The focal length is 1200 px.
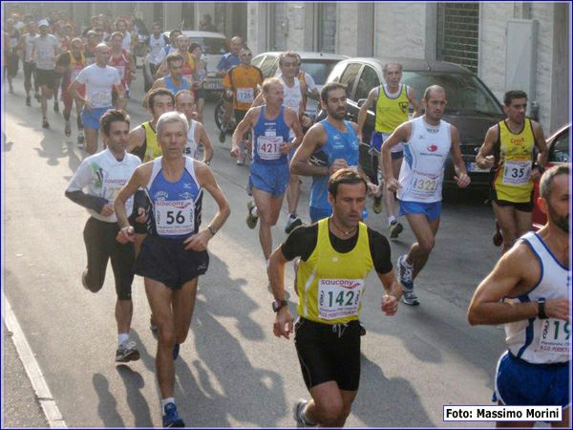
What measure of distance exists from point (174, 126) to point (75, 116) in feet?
58.3

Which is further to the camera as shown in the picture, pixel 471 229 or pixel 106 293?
pixel 471 229

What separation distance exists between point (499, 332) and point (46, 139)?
13159mm

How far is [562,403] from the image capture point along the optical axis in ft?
18.1

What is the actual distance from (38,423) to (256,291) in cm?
351

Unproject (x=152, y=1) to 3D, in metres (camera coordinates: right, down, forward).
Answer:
(-5.58, -8.88, 49.75)

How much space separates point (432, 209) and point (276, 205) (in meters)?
1.77

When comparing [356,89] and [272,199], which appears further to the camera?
[356,89]

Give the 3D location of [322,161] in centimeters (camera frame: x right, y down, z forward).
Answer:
(29, -43, 960)

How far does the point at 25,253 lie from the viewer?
1188 centimetres

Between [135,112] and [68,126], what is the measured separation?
4313mm

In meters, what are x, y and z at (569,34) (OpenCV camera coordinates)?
(4.53, -2.88, 19.11)

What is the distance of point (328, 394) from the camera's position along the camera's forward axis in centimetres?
616

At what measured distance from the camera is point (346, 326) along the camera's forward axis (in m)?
6.38

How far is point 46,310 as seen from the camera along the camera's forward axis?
9789 mm

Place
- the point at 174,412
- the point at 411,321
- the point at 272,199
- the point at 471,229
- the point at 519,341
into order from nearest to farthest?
the point at 519,341
the point at 174,412
the point at 411,321
the point at 272,199
the point at 471,229

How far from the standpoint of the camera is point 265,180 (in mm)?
11023

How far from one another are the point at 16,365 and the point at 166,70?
8622 mm

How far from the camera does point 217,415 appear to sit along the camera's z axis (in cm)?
724

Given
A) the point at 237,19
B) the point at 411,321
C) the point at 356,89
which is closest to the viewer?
the point at 411,321

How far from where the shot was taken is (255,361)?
8.32 metres

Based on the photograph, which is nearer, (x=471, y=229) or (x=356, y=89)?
(x=471, y=229)

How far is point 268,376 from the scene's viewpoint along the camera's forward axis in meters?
7.97
